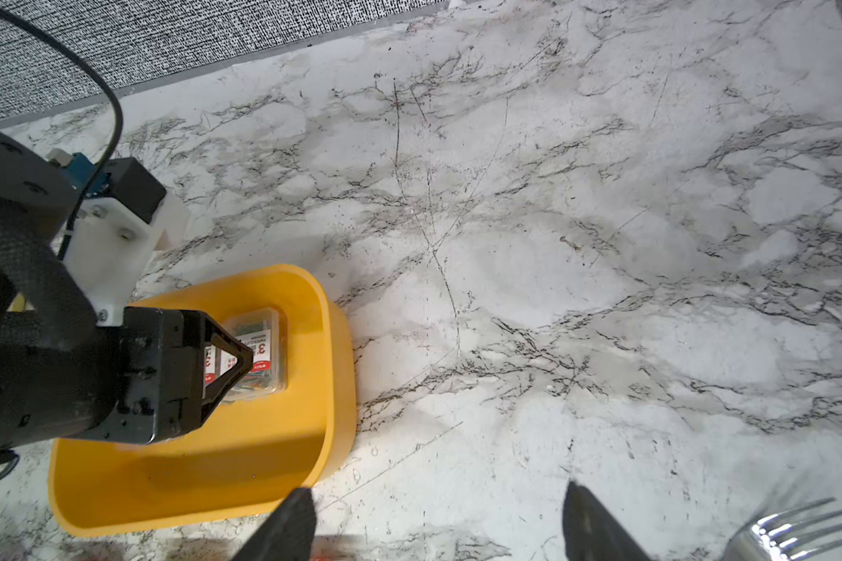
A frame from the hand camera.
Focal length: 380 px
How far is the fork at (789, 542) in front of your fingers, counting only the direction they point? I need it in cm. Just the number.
8.4
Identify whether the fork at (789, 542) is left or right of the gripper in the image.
right
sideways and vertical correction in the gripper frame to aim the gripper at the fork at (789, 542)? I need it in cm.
right by 21.4, down by 14.1
